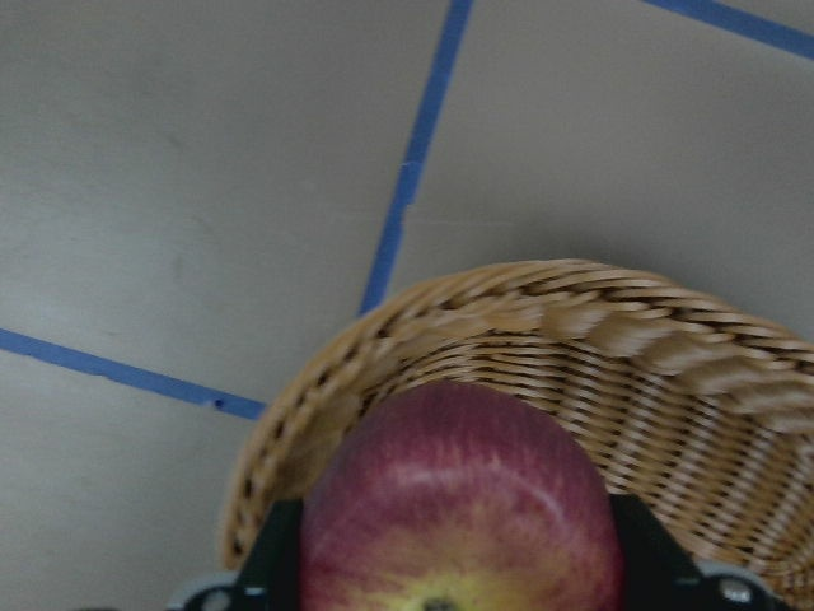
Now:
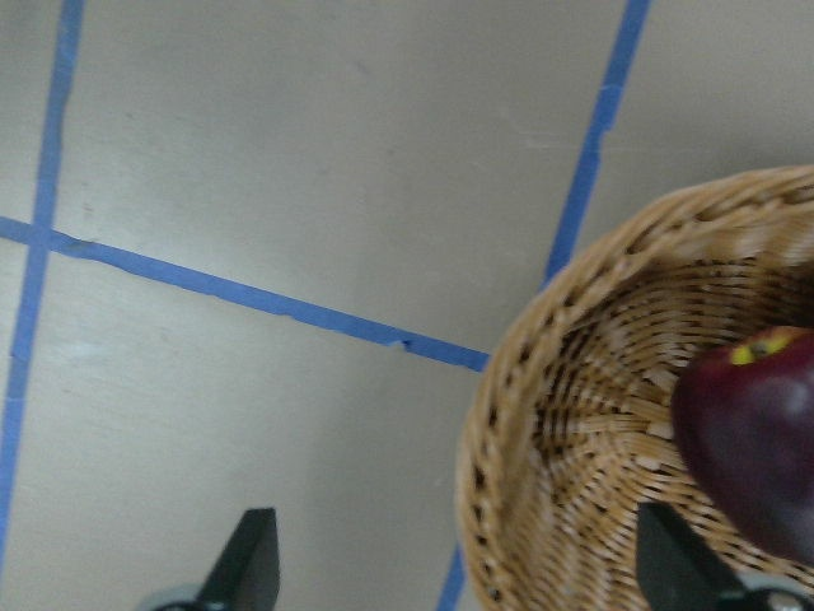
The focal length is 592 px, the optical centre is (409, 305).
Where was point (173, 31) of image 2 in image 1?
out of view
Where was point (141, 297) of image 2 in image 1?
out of view
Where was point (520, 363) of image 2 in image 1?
moved
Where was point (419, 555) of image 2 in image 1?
out of view
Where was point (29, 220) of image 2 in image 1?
out of view
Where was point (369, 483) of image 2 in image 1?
out of view
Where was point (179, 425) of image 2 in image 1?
out of view
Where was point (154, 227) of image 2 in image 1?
out of view
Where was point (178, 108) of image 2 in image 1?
out of view
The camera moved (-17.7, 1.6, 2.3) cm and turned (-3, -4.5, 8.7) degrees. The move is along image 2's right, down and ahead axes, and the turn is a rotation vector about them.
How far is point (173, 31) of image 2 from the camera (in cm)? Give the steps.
Match in image 1: out of view, so can't triangulate
Depth: about 25.6 cm
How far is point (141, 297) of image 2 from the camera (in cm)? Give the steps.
Match in image 1: out of view, so can't triangulate
Depth: about 28.1 cm
